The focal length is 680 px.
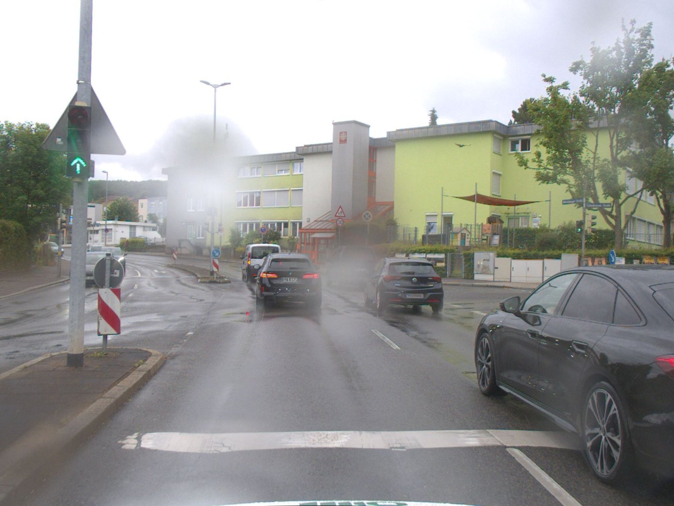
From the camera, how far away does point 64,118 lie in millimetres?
8225

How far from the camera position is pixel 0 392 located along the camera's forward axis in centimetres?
670

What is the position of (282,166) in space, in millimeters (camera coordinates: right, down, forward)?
(-5836, -8874, 73027)

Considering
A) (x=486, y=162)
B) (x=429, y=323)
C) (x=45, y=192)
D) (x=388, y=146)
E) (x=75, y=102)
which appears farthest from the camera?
(x=388, y=146)

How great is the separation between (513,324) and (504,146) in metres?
51.7

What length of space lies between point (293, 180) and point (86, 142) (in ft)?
212

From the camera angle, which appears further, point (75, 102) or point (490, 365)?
point (75, 102)

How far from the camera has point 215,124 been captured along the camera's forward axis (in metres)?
38.0

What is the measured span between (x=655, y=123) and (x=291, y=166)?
129 feet

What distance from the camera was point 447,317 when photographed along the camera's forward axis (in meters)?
17.8

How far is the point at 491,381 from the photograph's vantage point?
7412 millimetres

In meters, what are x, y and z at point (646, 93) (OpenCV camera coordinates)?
(17.27, -8.46, 38.39)

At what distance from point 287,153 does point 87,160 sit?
6532 centimetres

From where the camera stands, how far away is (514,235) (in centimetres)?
5229

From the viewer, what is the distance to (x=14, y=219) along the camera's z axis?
127 ft

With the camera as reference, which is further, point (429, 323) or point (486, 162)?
point (486, 162)

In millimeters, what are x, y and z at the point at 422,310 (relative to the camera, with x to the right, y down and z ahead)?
(2236, 1418, 17824)

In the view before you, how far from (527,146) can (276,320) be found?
48.1 meters

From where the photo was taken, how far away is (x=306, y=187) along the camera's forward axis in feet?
222

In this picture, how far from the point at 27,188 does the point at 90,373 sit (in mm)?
33435

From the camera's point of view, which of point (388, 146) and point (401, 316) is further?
point (388, 146)

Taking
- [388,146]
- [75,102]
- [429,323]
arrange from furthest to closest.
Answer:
[388,146] → [429,323] → [75,102]

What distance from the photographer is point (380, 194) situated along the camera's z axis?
62948 mm
